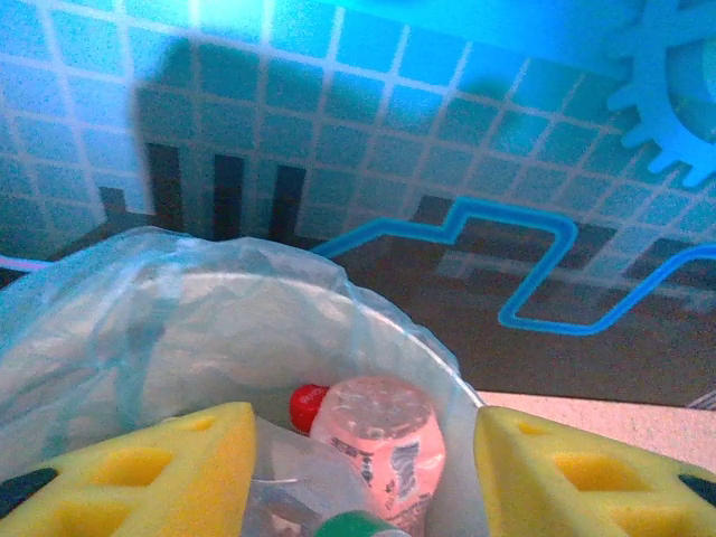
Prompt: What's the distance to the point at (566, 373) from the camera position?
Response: The point at (566, 373) sits about 0.544 meters away.

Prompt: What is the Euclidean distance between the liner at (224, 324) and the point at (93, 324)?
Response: Roughly 0.067 meters.

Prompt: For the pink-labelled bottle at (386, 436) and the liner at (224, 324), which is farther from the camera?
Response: My answer is the liner.

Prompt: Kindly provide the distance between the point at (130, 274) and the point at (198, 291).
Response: roughly 0.033 meters

